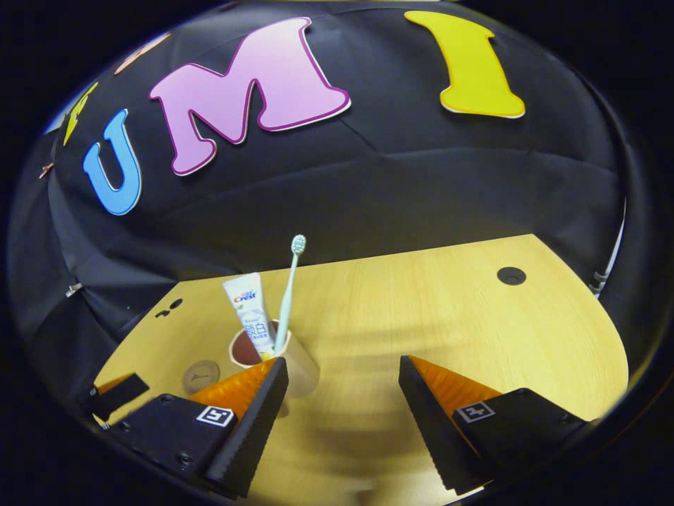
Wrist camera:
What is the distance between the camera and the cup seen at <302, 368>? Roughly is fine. About 9 inches
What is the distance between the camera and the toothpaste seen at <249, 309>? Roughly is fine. About 8 inches
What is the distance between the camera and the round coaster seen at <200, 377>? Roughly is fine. About 11 inches
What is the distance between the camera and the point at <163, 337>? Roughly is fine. About 16 inches
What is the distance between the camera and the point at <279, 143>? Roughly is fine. About 13 inches
